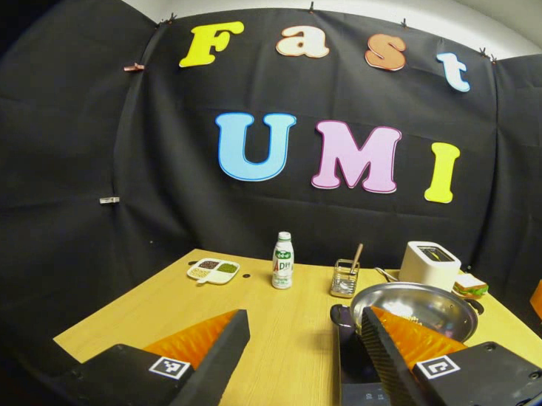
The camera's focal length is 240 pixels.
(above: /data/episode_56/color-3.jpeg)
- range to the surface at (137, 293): 590 mm
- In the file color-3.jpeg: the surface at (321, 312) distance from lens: 576 mm
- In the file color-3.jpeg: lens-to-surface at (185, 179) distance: 978 mm
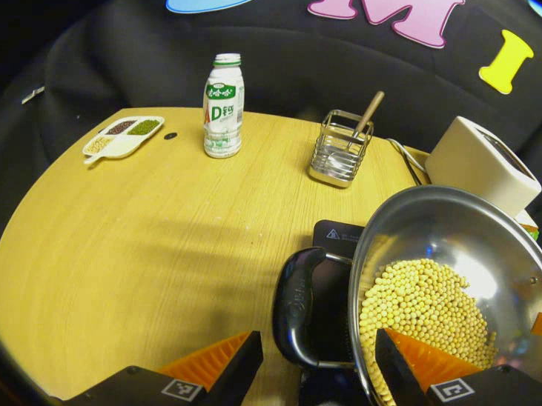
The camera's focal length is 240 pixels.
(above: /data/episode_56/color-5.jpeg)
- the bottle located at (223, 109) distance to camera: 337 mm
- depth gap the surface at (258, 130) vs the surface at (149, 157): 103 mm
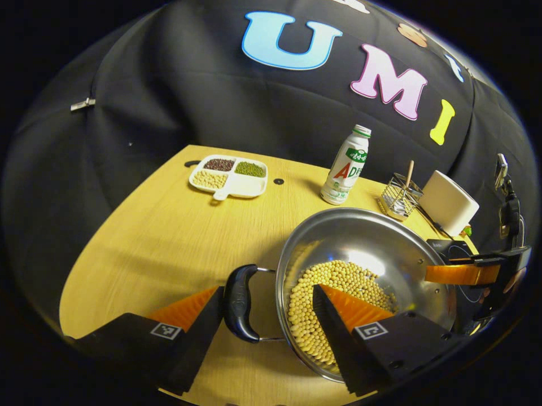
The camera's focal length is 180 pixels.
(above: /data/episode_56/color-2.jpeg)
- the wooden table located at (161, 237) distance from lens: 219 mm
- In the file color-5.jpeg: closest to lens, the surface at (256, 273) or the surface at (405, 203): The surface at (405, 203)
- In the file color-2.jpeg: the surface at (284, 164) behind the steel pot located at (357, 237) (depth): 279 mm
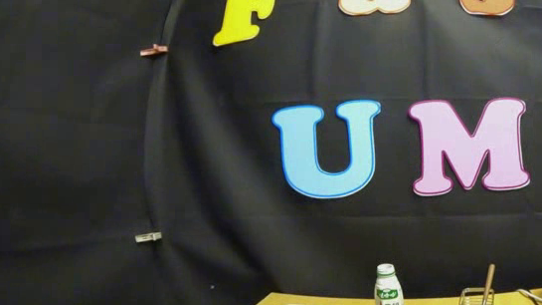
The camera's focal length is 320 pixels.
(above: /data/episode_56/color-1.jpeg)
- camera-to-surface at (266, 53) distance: 1072 mm
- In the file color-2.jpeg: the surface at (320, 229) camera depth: 238 mm
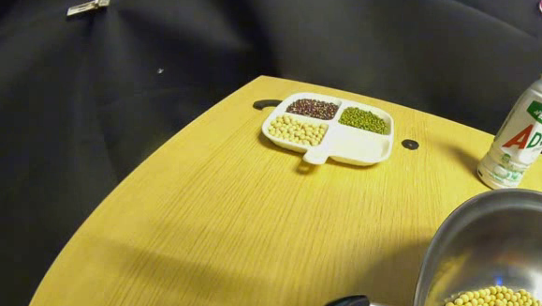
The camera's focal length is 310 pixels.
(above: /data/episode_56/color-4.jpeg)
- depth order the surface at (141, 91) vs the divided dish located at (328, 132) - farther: The surface at (141, 91)
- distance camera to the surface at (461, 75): 515 mm
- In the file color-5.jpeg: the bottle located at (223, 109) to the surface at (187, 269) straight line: 261 mm
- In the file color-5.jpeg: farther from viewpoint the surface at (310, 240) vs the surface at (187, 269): The surface at (310, 240)
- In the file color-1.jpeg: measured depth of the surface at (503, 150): 733 mm
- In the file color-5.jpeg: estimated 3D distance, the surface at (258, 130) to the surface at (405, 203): 397 mm
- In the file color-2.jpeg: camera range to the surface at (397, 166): 647 mm
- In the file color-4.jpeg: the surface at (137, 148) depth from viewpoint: 722 mm
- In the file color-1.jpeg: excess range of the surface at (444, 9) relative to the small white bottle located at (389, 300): 255 mm
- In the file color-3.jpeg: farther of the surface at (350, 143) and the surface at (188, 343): The surface at (350, 143)
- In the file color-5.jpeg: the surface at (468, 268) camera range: 192 mm
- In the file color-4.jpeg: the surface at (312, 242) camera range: 228 mm
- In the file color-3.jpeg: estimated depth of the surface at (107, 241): 944 mm
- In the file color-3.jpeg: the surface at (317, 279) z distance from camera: 785 mm
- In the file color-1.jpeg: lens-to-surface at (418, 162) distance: 849 mm
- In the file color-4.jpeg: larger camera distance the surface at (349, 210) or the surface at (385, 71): The surface at (385, 71)
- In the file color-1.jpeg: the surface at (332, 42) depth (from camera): 984 mm
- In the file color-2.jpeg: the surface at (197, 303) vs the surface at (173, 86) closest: The surface at (197, 303)
